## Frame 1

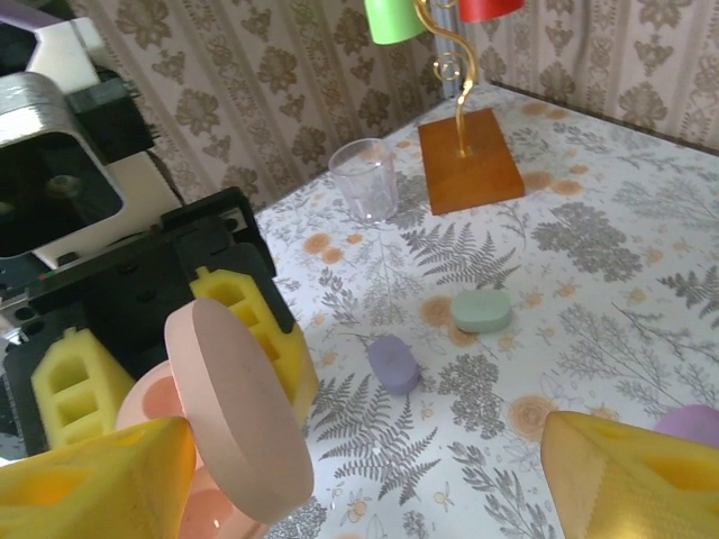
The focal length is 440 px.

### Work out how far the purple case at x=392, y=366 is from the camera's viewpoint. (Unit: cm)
41.8 cm

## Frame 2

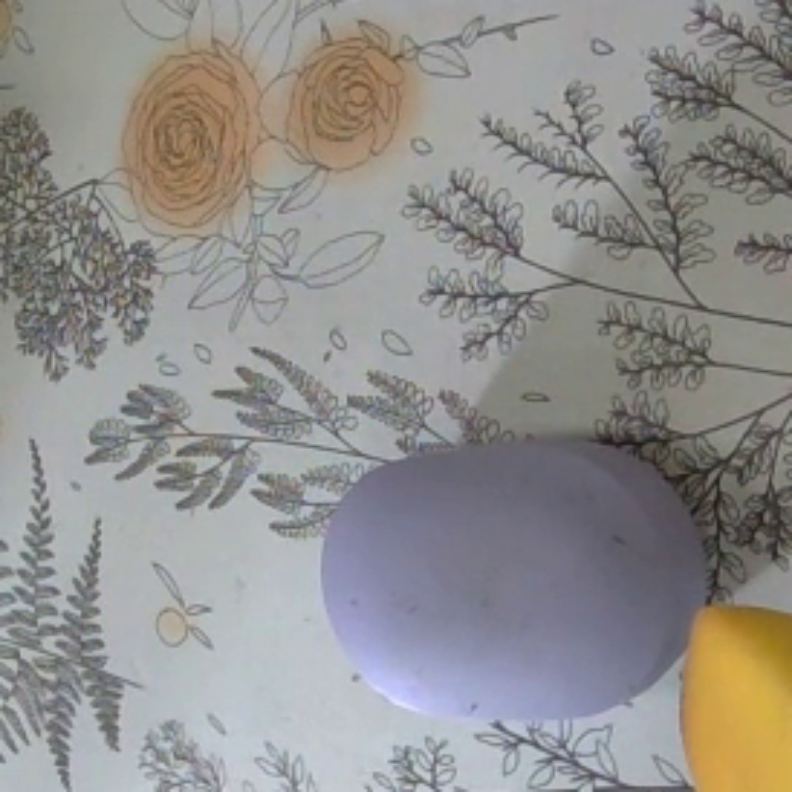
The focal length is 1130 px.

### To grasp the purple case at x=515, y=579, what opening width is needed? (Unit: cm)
4.0 cm

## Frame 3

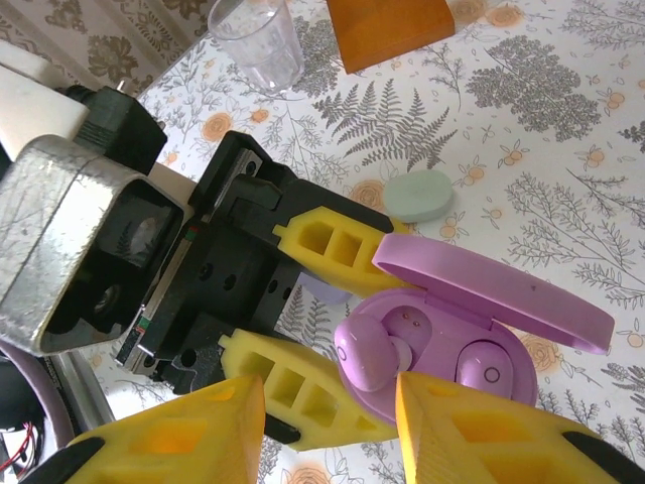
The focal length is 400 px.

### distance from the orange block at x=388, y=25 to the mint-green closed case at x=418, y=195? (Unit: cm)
21.6 cm

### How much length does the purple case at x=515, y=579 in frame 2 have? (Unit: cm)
5.9 cm

